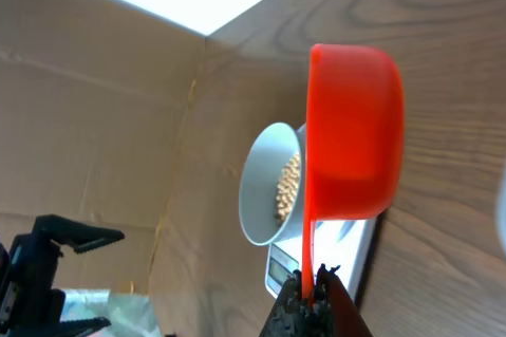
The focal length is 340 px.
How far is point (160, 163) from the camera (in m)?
1.016
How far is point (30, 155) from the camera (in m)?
0.863
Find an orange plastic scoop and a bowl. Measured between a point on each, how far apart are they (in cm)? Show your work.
Orange plastic scoop: pixel (354, 108), depth ≈ 9.3 cm
Bowl: pixel (279, 143), depth ≈ 35.9 cm
Difference in the image plane ≈ 4.4 cm
Depth difference = 35.9 − 9.3 = 26.6 cm
Distance = √(difference in the image plane² + depth difference²) = √(4.4² + 26.6²) = 27.0 cm
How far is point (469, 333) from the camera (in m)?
0.230
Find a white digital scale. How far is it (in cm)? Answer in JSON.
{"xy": [342, 238], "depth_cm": 31.6}
